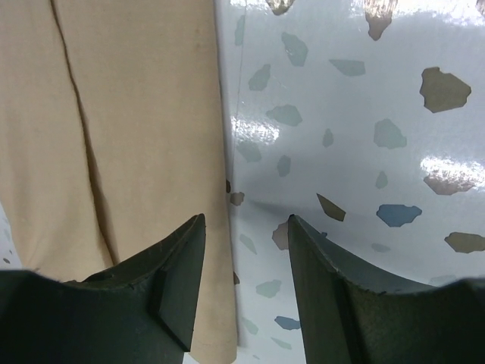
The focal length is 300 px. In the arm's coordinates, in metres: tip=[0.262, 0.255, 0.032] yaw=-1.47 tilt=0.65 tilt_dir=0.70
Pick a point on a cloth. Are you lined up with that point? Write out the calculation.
Cloth: pixel (136, 99)
Going straight down, the gripper lands at: (260, 207)
Offset right in the picture ≈ -0.075 m
Offset up in the picture ≈ 0.057 m
Picture right, in the arm's axes = (cos(yaw), sin(yaw)) = (cos(-1.47), sin(-1.47)) = (0.101, -0.995)
Picture up, in the arm's axes = (-sin(yaw), cos(yaw)) = (0.995, 0.101)
Move = offset right × picture right + offset up × picture up = -0.075 × (0.101, -0.995) + 0.057 × (0.995, 0.101) = (0.049, 0.080) m
New position = tip + move = (0.262, 0.255) + (0.049, 0.080) = (0.311, 0.335) m
Length of the move = √(0.049² + 0.080²) = 0.094 m
Lined up (within 0.02 m)? 0.094 ≥ 0.02, so no
